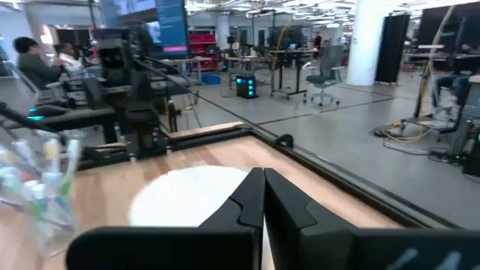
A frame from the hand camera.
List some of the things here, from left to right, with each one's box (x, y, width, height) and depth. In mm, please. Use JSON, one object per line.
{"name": "white column", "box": [0, 4, 44, 60], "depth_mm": 4079}
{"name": "toothbrush", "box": [12, 140, 25, 27], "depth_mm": 394}
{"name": "toothbrush", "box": [44, 138, 16, 35], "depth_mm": 371}
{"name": "toothbrush", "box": [62, 138, 20, 58], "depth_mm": 403}
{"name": "large monitor screen", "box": [148, 0, 42, 58], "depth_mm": 1071}
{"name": "blue bin", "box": [202, 74, 18, 11], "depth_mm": 6076}
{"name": "white column", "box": [215, 14, 15, 36], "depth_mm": 5559}
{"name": "black computer tower", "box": [236, 76, 22, 23], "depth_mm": 5451}
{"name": "black standing desk", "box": [268, 50, 50, 53], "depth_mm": 5430}
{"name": "gray office chair", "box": [302, 46, 42, 60], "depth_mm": 5035}
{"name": "white column", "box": [332, 22, 11, 23], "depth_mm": 5667}
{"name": "white column", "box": [347, 0, 41, 86], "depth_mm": 5320}

